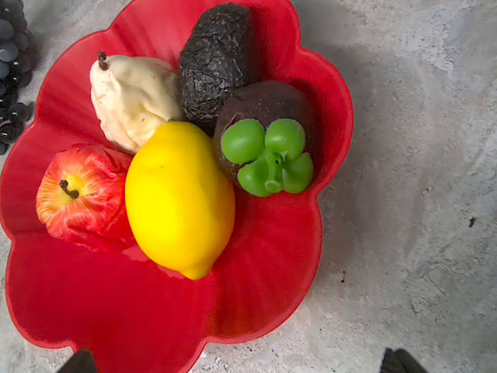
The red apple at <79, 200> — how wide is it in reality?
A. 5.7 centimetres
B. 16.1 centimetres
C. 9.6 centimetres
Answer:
A
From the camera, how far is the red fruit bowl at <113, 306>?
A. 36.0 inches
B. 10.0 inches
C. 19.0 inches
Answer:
B
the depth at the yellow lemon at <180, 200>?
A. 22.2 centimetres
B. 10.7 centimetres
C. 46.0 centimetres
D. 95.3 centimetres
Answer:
A
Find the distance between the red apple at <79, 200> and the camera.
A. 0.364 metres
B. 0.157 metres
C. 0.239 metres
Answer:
C
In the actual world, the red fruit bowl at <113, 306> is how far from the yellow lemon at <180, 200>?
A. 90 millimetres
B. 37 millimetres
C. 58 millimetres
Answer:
A
